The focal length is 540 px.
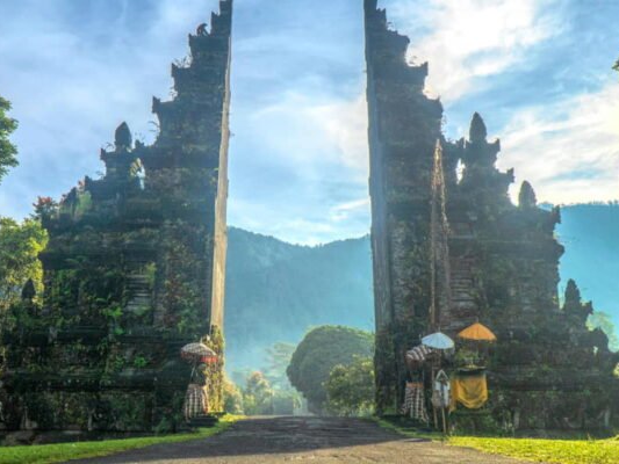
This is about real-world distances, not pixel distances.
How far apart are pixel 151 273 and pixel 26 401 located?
23.9 feet

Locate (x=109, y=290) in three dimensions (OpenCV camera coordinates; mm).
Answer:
(-8616, 2528, 23079)

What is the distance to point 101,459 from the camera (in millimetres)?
9675

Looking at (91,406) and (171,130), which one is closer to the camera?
(91,406)

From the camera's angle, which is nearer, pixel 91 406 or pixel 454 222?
pixel 91 406

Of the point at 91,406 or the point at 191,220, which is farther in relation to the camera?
the point at 191,220

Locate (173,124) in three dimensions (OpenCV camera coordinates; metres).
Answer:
(-6.87, -5.43, 27.07)

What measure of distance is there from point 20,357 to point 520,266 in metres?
20.8

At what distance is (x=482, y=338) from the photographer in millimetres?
18674

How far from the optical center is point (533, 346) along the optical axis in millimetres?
20422

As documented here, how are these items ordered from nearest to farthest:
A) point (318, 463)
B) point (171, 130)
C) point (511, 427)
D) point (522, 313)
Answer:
point (318, 463), point (511, 427), point (522, 313), point (171, 130)

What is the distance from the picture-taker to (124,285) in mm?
23191

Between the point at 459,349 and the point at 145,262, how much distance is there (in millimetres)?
13670

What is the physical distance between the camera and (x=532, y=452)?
10.1m

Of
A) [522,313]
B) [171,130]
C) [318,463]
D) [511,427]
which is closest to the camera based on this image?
[318,463]

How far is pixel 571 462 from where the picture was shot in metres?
8.66

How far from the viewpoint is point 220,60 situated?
2866cm

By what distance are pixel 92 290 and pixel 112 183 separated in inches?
213

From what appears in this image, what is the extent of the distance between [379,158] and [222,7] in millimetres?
13224

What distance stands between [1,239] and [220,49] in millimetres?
17137

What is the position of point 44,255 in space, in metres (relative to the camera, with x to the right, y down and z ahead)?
(-11.68, 1.05, 23.59)

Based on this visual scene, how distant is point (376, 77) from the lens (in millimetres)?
27237

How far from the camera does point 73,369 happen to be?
2058cm
